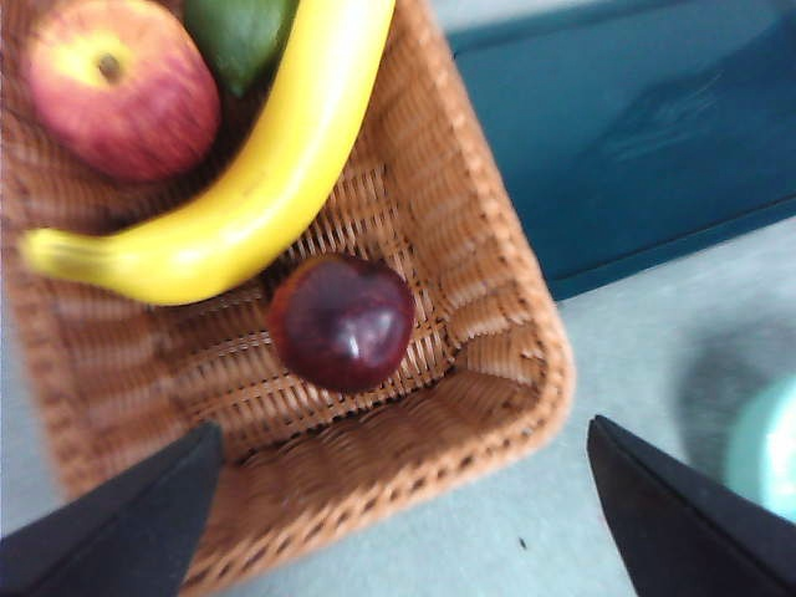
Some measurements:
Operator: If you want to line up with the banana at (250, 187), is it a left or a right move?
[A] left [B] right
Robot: A
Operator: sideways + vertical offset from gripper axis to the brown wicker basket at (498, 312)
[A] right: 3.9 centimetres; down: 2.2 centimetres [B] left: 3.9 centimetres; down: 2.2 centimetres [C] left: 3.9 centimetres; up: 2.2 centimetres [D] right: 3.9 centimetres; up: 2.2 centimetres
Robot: A
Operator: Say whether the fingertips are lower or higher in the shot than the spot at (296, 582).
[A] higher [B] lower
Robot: A
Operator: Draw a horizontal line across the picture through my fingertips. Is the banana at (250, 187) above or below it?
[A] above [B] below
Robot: A
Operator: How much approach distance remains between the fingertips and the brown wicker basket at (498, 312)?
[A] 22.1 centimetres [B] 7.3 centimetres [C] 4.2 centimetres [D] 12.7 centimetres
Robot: D
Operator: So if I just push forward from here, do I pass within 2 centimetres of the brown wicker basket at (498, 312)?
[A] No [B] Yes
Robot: A
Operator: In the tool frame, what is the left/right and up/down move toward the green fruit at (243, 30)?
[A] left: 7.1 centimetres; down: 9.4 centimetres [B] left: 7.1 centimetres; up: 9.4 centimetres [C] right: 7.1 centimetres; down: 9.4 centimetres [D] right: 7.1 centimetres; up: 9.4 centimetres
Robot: B
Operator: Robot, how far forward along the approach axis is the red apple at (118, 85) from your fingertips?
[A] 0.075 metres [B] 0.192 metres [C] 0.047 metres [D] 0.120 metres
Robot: D
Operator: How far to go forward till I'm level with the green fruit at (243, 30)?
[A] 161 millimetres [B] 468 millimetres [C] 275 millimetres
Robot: A
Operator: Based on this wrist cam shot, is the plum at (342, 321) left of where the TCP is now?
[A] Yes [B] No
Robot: A
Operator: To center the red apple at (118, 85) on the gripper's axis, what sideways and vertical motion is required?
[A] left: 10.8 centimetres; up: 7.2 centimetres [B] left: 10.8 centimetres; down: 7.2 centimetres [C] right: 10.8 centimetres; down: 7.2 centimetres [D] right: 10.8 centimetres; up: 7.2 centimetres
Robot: A
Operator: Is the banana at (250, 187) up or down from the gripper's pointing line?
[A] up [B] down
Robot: A
